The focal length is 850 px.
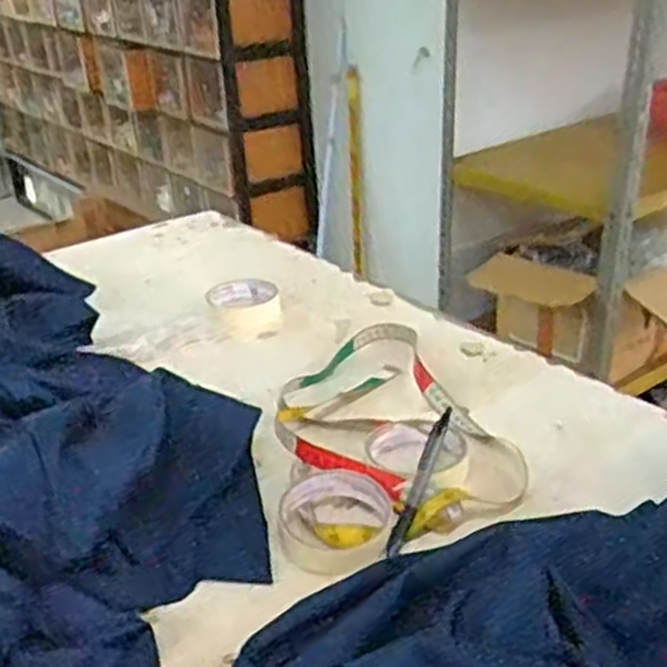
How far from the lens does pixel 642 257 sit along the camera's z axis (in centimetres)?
184.5

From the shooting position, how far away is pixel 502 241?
6.453ft

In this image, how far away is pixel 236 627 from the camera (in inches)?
21.60

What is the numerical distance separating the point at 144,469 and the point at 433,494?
8.32 inches

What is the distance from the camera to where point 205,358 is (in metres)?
0.894

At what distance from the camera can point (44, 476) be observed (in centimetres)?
55.4

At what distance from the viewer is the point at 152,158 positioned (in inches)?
107.10

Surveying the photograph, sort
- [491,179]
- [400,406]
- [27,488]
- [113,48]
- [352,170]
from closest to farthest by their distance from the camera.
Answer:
[27,488] < [400,406] < [491,179] < [352,170] < [113,48]

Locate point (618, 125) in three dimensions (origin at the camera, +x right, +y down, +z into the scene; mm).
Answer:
(549, -397, 1666)

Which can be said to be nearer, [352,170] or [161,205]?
[352,170]

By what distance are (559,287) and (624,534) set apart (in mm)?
1280

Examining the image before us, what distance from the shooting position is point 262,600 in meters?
0.568

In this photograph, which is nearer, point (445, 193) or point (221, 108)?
point (445, 193)

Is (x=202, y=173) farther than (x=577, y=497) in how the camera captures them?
Yes

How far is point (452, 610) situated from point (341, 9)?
6.310ft

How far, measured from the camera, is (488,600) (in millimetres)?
466

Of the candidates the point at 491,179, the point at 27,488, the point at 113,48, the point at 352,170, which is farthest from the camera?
the point at 113,48

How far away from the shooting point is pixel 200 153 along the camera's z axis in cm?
242.7

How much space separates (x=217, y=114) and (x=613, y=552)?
1964 millimetres

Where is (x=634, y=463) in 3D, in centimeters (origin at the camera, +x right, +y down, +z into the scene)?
(25.1, 10.8, 68.7)

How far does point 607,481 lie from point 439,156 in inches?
54.69

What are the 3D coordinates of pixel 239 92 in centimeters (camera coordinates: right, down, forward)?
(-23.2, -60.0, 225.9)

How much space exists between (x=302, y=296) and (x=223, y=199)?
1444mm
